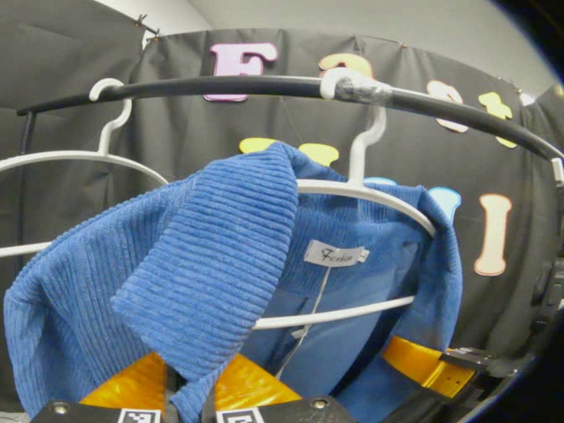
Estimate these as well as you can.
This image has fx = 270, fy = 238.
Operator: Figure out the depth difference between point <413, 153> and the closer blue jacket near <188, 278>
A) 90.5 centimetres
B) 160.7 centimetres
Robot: A)
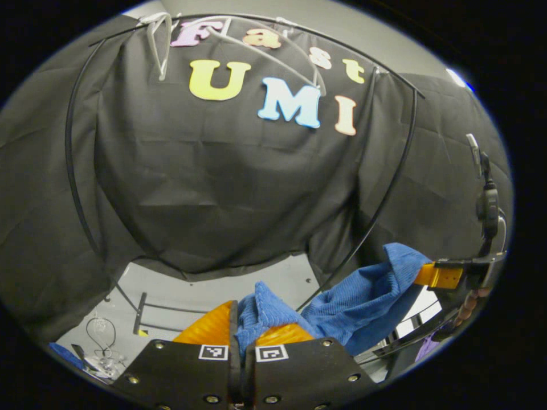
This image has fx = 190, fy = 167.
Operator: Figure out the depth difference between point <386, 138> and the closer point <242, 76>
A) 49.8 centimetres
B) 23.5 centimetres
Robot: B)
